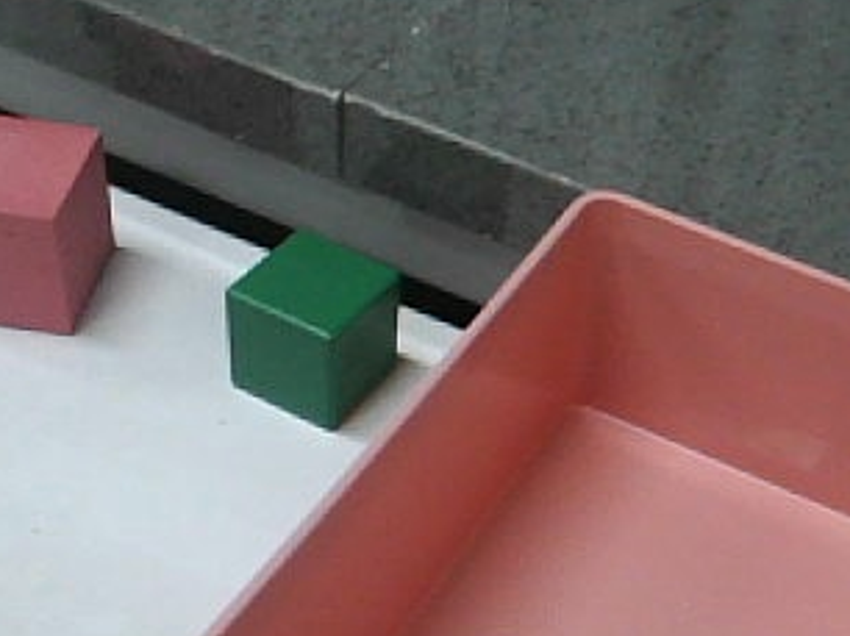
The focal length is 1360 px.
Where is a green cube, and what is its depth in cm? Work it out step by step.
Location: (315, 309)
Endpoints: (228, 291), (394, 363)
Span in pixels = √((394 - 228)² + (363 - 291)²) = 181 px
Actual span ≈ 7.3 cm
Depth = focal length × actual span / span in pixels = 1360 × 7.3 / 181 = 54.9 cm
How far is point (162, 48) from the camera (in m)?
0.550
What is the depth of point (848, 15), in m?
0.632
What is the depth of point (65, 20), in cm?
56.3
